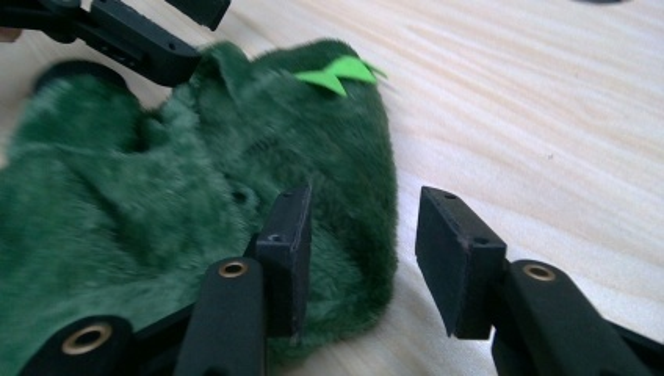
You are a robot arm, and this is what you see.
If I'm looking through this camera, how far away is the surface at column 354, row 251?
[A] 0.10 m
[B] 0.05 m
Answer:
[A] 0.10 m
If I'm looking through this camera, how far away is the plush at pixel column 158, row 206?
[A] 0.12 m
[B] 0.26 m
[C] 0.03 m
[D] 0.06 m
Answer:
[A] 0.12 m
If I'm looking through this camera, how far away is the surface at column 635, row 209?
[A] 0.09 m
[B] 0.06 m
[C] 0.04 m
[D] 0.13 m
Answer:
[D] 0.13 m
If I'm looking through this camera, how far away is the surface at column 464, row 72?
[A] 0.09 m
[B] 0.04 m
[C] 0.17 m
[D] 0.02 m
Answer:
[C] 0.17 m
If I'm looking through this camera, how far away is the surface at column 182, row 163?
[A] 0.25 m
[B] 0.06 m
[C] 0.03 m
[D] 0.12 m
Answer:
[D] 0.12 m
If I'm looking through this camera, how far away is the surface at column 530, row 54?
[A] 0.17 m
[B] 0.10 m
[C] 0.49 m
[D] 0.29 m
Answer:
[A] 0.17 m
I want to know how far the surface at column 401, row 130 is from the camera.
[A] 0.10 m
[B] 0.16 m
Answer:
[B] 0.16 m
